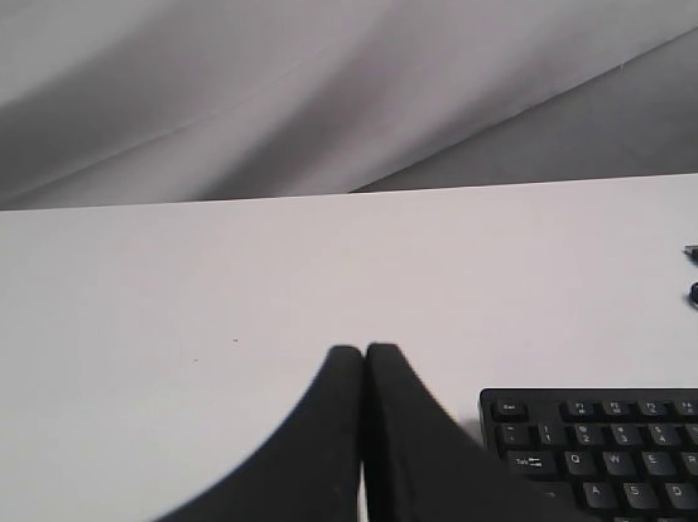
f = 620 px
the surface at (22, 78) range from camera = 0.680 metres
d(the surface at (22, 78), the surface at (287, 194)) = 0.332 metres
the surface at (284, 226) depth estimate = 0.571 metres
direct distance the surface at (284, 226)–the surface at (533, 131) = 0.424 metres
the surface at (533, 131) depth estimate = 0.829 metres
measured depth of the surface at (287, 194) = 0.843 metres
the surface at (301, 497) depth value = 0.065 metres
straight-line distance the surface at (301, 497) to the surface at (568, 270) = 0.463 metres
